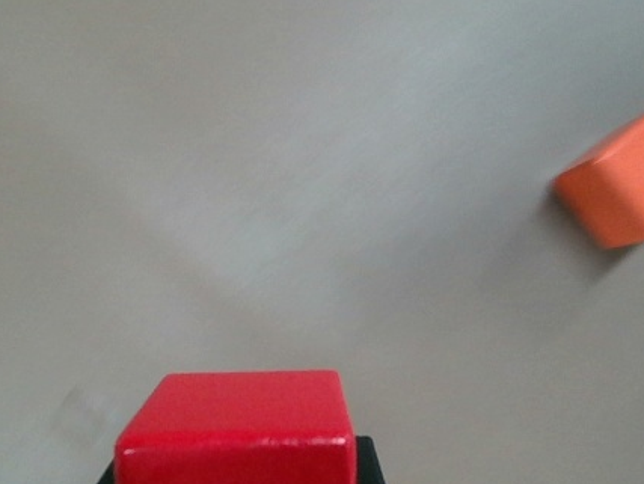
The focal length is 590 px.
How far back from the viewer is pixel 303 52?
1.088ft

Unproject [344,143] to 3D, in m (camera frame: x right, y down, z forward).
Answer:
(0.012, -0.054, 0.327)

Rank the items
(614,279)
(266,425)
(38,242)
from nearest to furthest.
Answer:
(266,425), (38,242), (614,279)

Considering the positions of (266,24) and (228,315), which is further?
(266,24)

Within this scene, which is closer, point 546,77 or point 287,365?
point 287,365

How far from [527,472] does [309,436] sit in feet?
0.763

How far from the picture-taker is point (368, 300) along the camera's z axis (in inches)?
12.48

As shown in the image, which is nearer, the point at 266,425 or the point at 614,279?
the point at 266,425

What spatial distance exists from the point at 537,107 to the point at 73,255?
0.271 meters

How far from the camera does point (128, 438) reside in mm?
120

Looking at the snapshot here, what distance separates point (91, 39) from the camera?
32.3 cm

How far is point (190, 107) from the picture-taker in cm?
32.3

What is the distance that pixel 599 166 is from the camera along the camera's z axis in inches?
11.62

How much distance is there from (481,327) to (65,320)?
0.732ft

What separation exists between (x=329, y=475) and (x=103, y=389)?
0.215 meters

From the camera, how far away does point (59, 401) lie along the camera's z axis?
0.298 metres

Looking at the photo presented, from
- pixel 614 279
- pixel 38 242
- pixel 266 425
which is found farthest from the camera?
pixel 614 279

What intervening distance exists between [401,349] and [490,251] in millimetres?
73

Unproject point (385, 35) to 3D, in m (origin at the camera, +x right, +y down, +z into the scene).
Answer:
(0.036, -0.118, 0.336)

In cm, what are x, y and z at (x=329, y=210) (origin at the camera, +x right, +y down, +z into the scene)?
(0.4, -1.7, 32.2)

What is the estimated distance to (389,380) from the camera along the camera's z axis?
1.026 feet

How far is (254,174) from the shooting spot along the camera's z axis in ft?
1.053

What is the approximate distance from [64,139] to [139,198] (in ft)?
0.178
